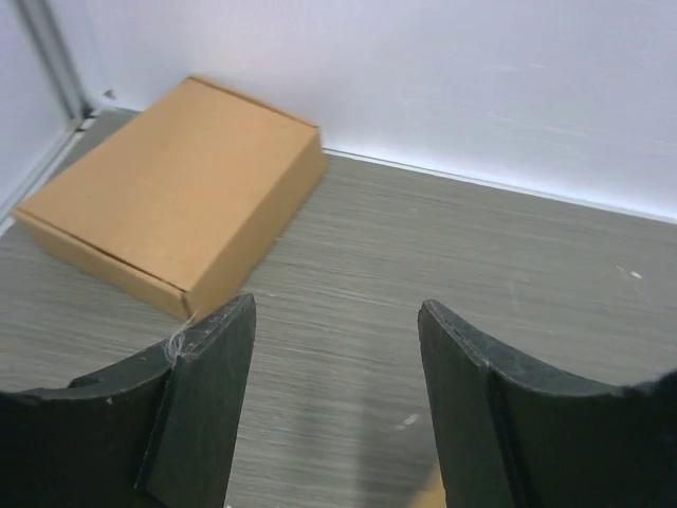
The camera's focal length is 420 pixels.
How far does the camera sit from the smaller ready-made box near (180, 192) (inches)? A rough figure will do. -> 16 in
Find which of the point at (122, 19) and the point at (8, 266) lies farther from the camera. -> the point at (122, 19)
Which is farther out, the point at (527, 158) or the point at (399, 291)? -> the point at (527, 158)
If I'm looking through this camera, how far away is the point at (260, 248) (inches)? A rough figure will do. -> 17 in
